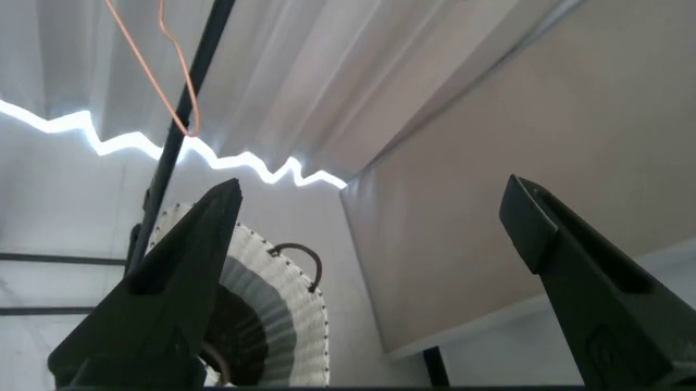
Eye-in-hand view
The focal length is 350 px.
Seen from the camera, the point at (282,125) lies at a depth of 1.38 m.
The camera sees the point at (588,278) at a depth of 0.13 m.
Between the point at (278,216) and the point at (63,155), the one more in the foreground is the point at (63,155).
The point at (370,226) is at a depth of 1.58 m.
